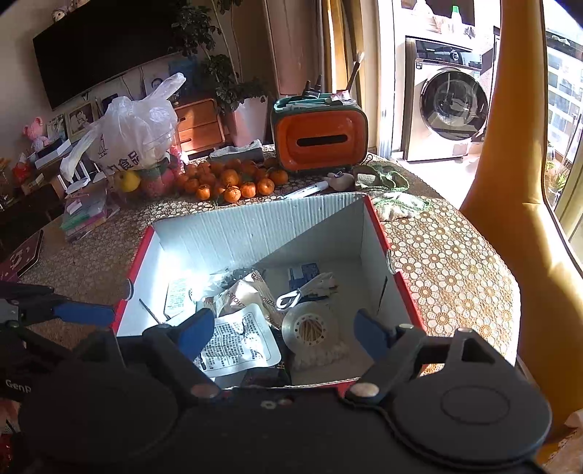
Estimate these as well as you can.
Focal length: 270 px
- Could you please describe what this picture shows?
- An open white box with red edges, holding various packaged items, sits on a speckled countertop with a pile of orange fruit behind it, a washing machine in the background, and black gripper parts in the foreground.
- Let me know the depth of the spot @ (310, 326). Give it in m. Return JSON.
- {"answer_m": 0.279}
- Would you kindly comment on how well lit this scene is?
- The scene is well lit, with the countertop and the contents of the box clearly visible.
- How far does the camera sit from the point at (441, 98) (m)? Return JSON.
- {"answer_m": 1.274}
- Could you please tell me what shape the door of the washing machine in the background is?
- The washing machine's door is round.
